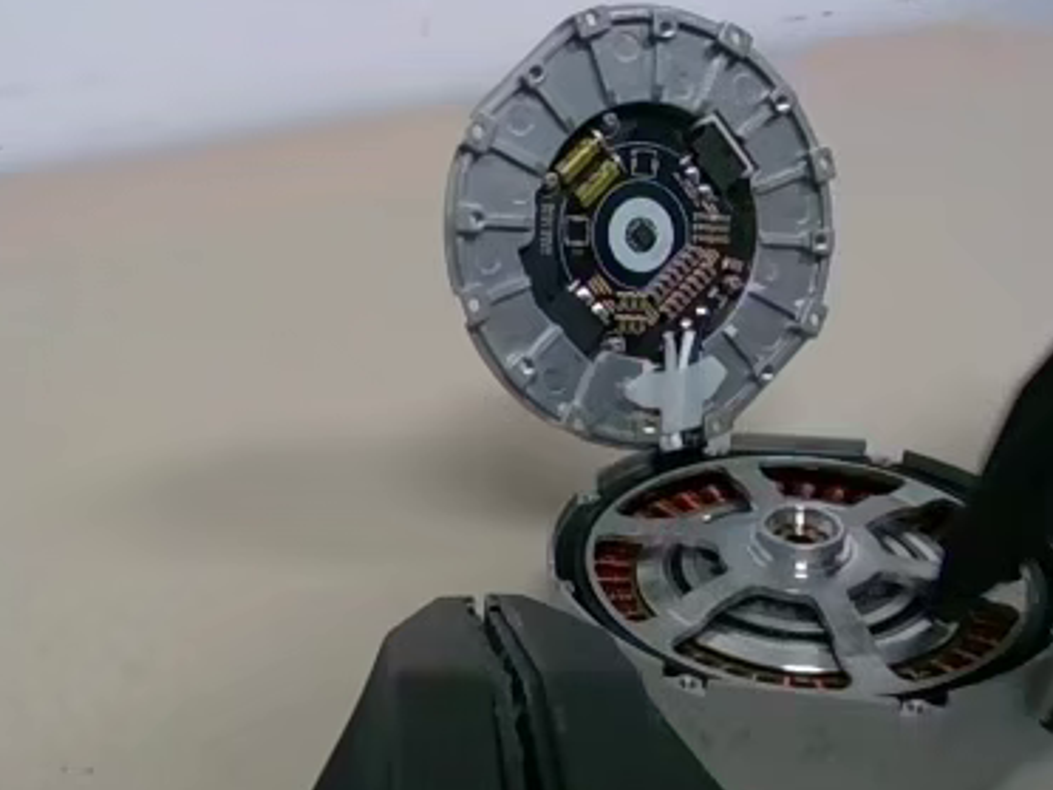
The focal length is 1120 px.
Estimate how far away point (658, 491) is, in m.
0.235
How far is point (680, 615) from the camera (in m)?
0.203
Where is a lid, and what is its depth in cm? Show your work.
Location: (635, 202)
Edge pixels: (631, 446), (646, 7)
Apparent size = √((646 − 631)² + (446 − 7)²) = 439 px
Physical size ≈ 8.9 cm
Distance from the camera = focal length × physical size / apparent size = 1120 × 8.9 / 439 = 22.7 cm
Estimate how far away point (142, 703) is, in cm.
22.7
